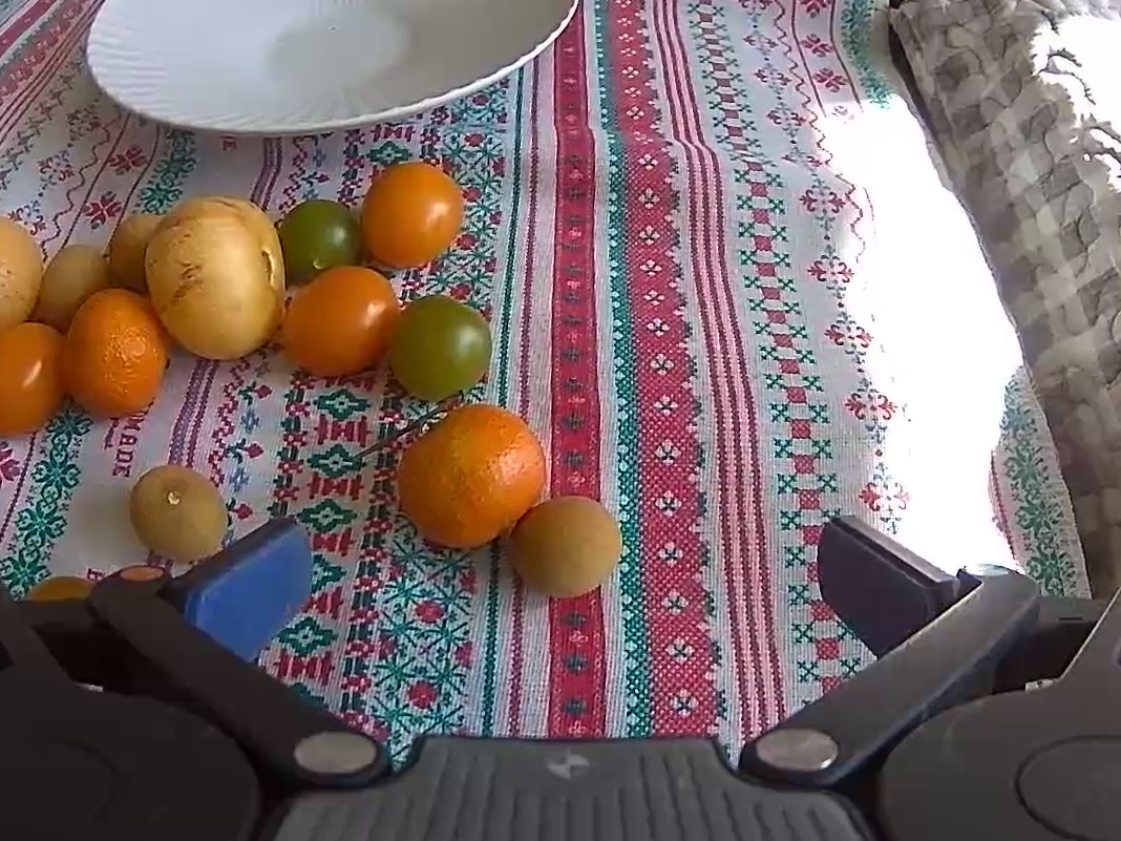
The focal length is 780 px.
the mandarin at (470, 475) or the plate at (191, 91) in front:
The mandarin
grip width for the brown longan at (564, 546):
3 centimeters
